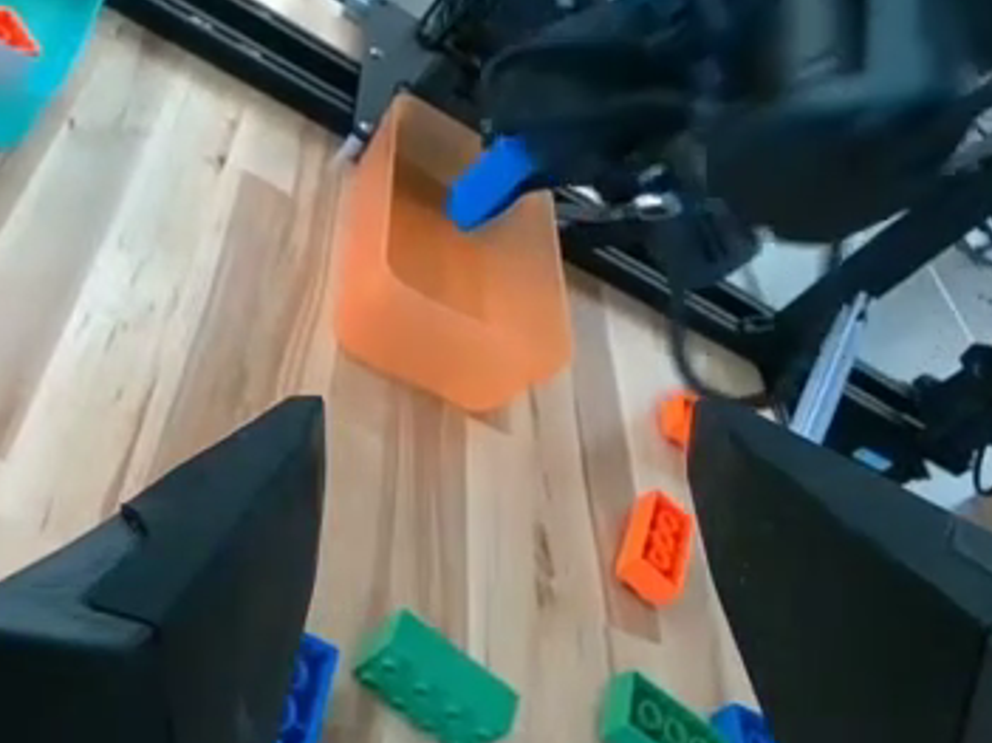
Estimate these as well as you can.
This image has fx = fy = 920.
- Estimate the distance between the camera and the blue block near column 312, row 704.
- 13.6 in.
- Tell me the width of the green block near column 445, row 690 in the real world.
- 1.4 in.
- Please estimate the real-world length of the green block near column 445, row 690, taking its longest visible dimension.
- 2.7 in.
